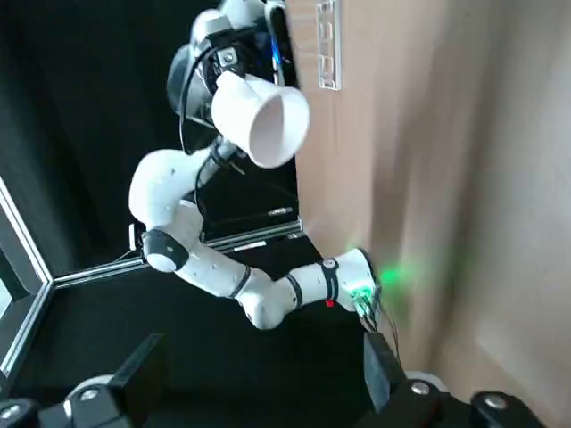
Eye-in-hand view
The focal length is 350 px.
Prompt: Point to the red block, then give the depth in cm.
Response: I don't see any red block in this image.

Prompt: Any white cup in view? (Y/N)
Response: Y.

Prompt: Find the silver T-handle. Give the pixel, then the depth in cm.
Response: I can't see the silver T-handle here.

